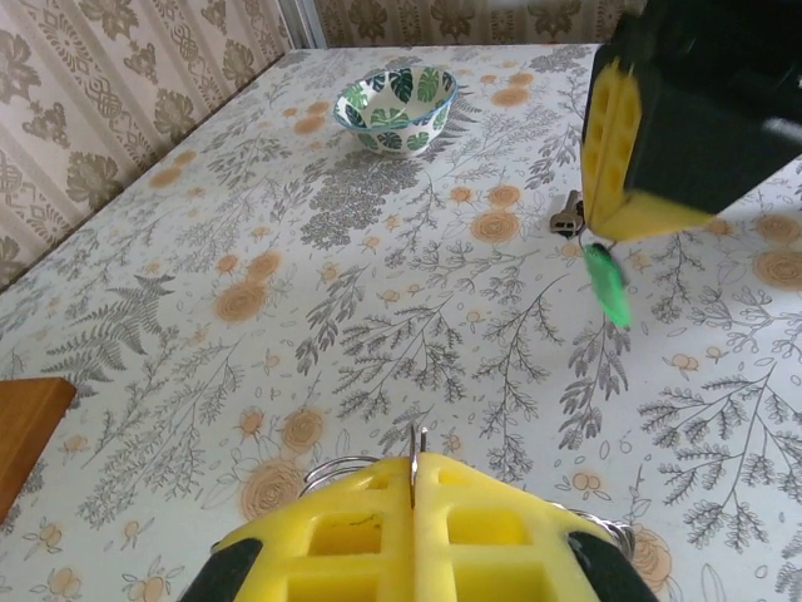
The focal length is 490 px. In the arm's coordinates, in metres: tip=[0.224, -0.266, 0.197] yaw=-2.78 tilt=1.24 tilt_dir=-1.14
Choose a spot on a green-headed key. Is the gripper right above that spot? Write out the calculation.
Green-headed key: at (610, 286)
Where the gripper would land: below the picture
Error right in the picture ≈ 0.070 m
Error up in the picture ≈ 0.101 m
Picture right, in the arm's axes = (cos(yaw), sin(yaw)) = (cos(-2.78), sin(-2.78)) = (-0.935, -0.354)
Picture up, in the arm's axes = (-sin(yaw), cos(yaw)) = (0.354, -0.935)
Move = error right × picture right + error up × picture up = 0.070 × (-0.935, -0.354) + 0.101 × (0.354, -0.935) = (-0.030, -0.119) m
New position = tip + move = (0.224, -0.266) + (-0.030, -0.119) = (0.194, -0.385) m
Distance to move = √((-0.030)² + (-0.119)²) = 0.123 m
Lined up (within 0.02 m)? 0.123 ≥ 0.02, so no
